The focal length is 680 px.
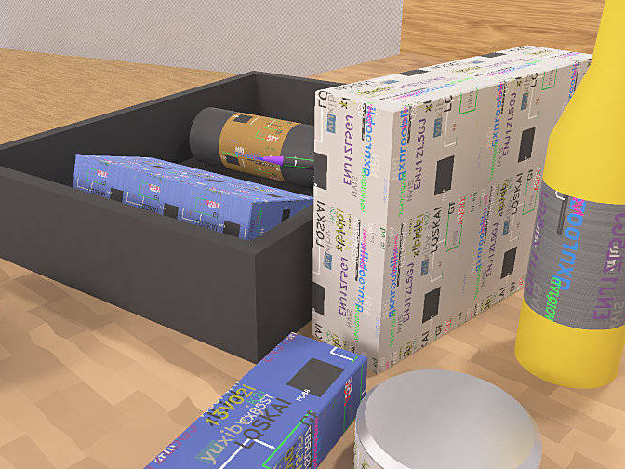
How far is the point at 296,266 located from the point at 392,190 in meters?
0.095

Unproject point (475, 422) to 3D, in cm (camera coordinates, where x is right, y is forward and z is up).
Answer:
(7.5, 31.9, -8.7)

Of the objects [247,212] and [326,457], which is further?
[247,212]

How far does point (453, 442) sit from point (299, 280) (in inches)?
6.25

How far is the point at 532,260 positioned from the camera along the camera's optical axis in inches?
15.63

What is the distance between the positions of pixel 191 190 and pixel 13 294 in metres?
0.149

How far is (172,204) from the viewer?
0.510 m

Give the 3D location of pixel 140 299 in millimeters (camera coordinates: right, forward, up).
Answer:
(-116, 455, -44)

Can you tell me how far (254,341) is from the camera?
1.339ft

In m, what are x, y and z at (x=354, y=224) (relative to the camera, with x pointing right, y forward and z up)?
(0.024, 0.384, 0.005)

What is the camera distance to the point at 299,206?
0.529 metres

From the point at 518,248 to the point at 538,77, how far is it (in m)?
0.120

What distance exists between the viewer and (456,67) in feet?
1.424

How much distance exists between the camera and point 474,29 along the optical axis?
123.8cm

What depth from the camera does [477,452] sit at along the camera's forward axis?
301 mm

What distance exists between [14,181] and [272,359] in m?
0.255

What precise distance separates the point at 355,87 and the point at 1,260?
328 mm

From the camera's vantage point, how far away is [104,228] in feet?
1.472

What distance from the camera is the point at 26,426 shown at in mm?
361
